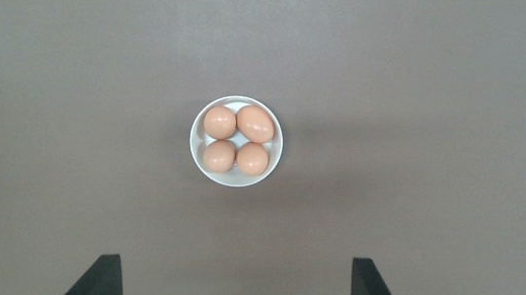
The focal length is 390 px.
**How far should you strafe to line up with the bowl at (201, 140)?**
My estimate is 7.2 cm to the left.

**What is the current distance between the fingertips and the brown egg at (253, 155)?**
34.4 cm away.

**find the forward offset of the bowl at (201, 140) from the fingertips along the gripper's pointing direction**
The bowl at (201, 140): 36.0 cm.

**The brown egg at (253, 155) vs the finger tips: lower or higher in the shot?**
The brown egg at (253, 155) is higher in the shot.

